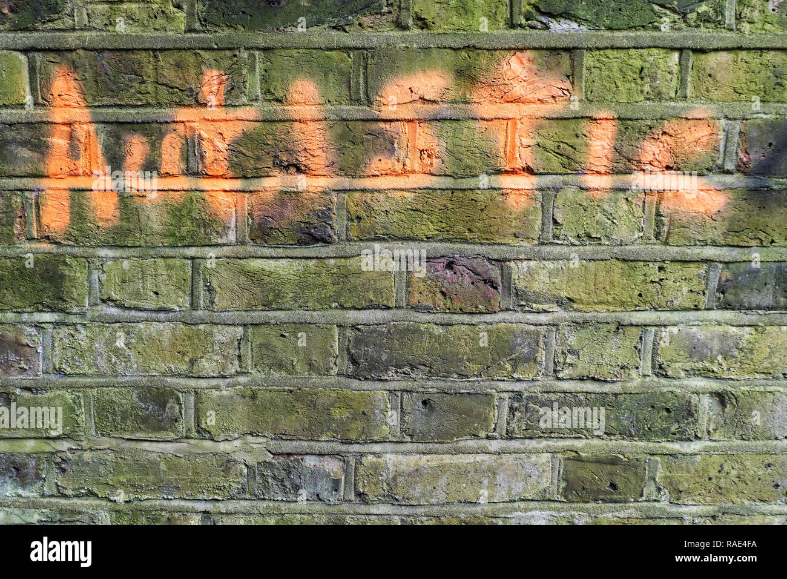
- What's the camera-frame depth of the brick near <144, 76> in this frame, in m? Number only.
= 0.604
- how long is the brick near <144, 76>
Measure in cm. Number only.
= 22.0
